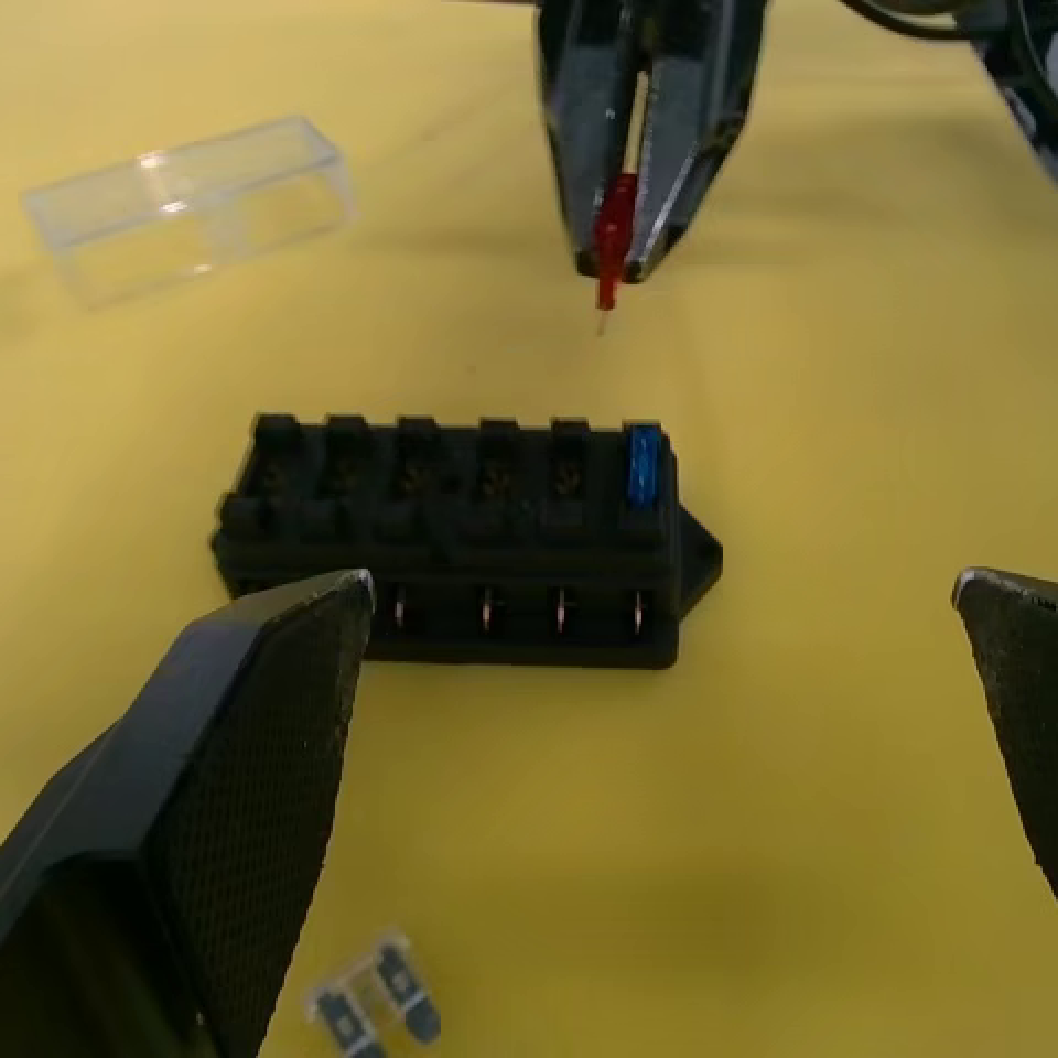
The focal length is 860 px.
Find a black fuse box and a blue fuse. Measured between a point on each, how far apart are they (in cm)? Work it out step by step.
Black fuse box: pixel (516, 545), depth ~ 15.7 cm
Blue fuse: pixel (642, 468), depth ~ 15.5 cm
Gap in the image plane ~ 2.7 cm
Depth gap = 15.7 - 15.5 = 0.2 cm
Distance = sqrt(gap in the image plane**2 + depth gap**2) = sqrt(2.7**2 + 0.2**2) = 2.7 cm
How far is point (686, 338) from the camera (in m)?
0.214
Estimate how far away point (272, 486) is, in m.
0.167
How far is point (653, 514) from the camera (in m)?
0.154
